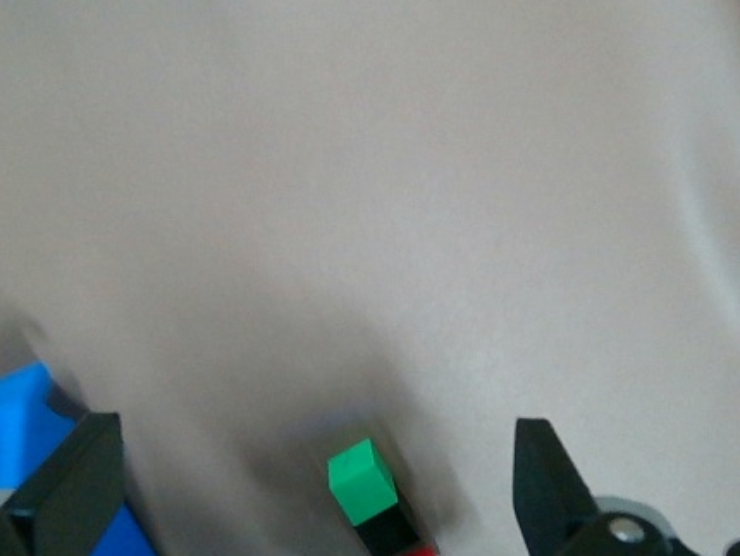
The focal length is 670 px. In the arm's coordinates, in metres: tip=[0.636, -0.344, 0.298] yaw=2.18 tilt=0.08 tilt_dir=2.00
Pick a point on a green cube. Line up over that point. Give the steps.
Green cube: pixel (362, 484)
Where the gripper would land: (312, 257)
Offset right in the image ≈ 0.028 m
Offset up in the image ≈ -0.147 m
Image right, in the arm's axes = (cos(yaw), sin(yaw)) = (cos(2.18), sin(2.18)) = (-0.572, 0.820)
Image up, in the arm's axes = (-sin(yaw), cos(yaw)) = (-0.820, -0.572)
Move = offset right × image right + offset up × image up = 0.028 × (-0.572, 0.820) + (-0.147) × (-0.820, -0.572) = (0.105, 0.107) m
Goal = tip + move = (0.636, -0.344) + (0.105, 0.107) = (0.741, -0.237) m
Length of the move = √(0.105² + 0.107²) = 0.150 m
Lined up before moving (within 0.02 m)? 0.150 ≥ 0.02, so no
